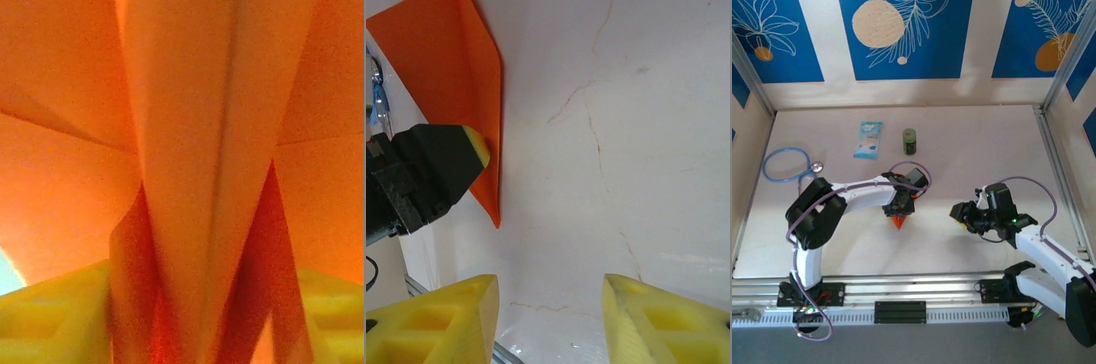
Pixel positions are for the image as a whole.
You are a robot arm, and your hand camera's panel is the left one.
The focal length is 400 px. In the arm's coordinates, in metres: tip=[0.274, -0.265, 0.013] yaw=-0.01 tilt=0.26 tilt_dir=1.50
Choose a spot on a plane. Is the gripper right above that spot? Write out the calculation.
Plane: pixel (10, 38)
Where the gripper would land: (190, 276)
Gap right in the picture ≈ -0.037 m
Gap up in the picture ≈ 0.056 m
Picture right, in the arm's axes = (cos(yaw), sin(yaw)) = (cos(-0.01), sin(-0.01)) = (1.000, -0.010)
Picture up, in the arm's axes = (-sin(yaw), cos(yaw)) = (0.010, 1.000)
Move = gap right · picture right + gap up · picture up = -0.037 · (1.000, -0.010) + 0.056 · (0.010, 1.000) = (-0.036, 0.056) m
Target = tip + move = (0.274, -0.265) + (-0.036, 0.056) = (0.238, -0.209) m
Length of the move = √((-0.036)² + 0.056²) = 0.067 m
Lined up (within 0.02 m)? 0.067 ≥ 0.02, so no
